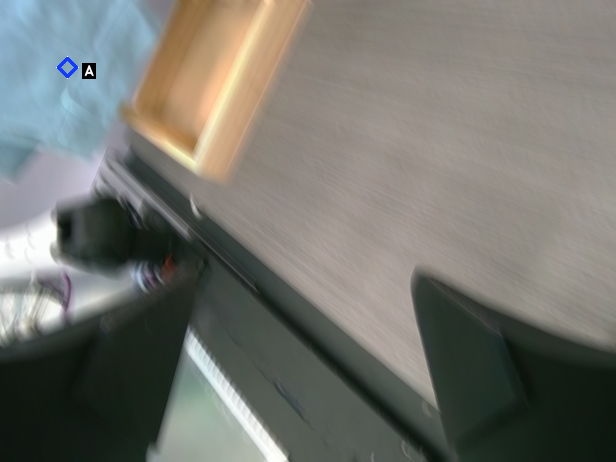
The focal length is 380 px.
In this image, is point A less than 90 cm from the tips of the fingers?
yes
